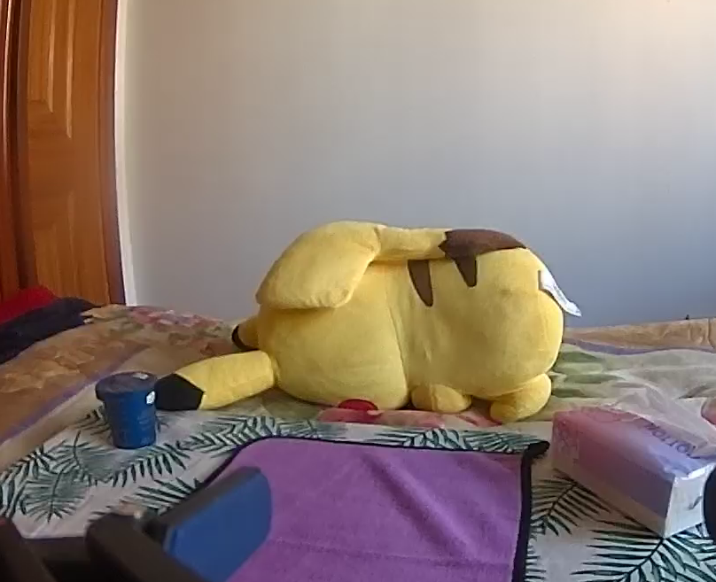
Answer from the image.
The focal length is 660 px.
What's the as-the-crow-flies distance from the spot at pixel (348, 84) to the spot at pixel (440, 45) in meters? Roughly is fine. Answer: around 0.3 meters
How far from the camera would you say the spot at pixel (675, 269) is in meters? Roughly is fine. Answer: around 1.5 meters
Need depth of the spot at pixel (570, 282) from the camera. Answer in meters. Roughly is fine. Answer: around 1.6 meters
